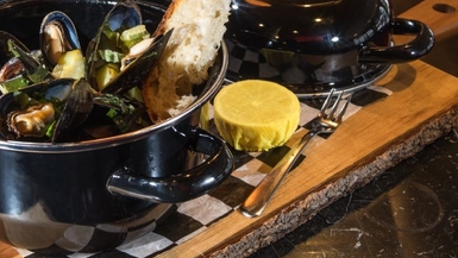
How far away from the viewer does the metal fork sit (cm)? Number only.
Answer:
77.9
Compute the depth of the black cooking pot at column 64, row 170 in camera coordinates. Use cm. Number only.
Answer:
65.5
